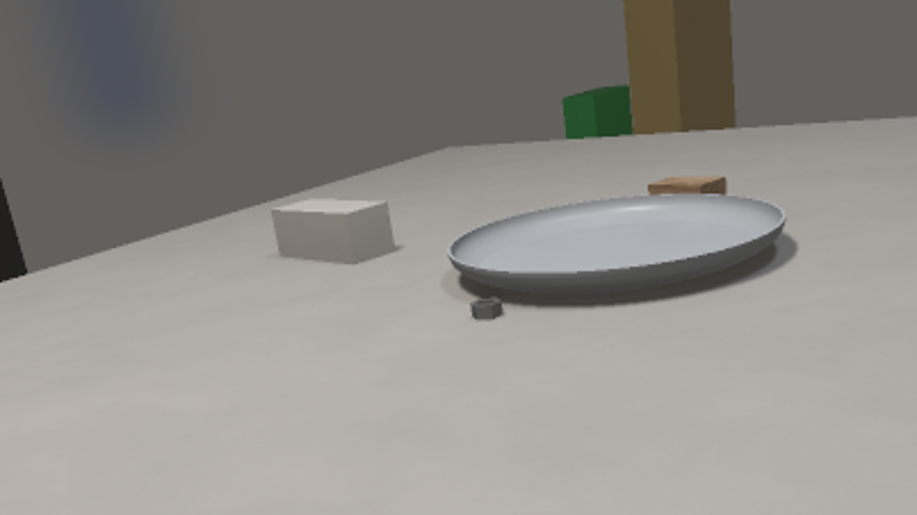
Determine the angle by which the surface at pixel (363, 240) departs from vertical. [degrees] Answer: Approx. 1 degree.
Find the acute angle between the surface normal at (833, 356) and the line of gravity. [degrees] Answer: Approx. 0 degrees.
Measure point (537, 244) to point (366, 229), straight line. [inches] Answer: Approx. 4.4 inches.
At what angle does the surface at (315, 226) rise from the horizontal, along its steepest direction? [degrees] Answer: Approx. 90 degrees.
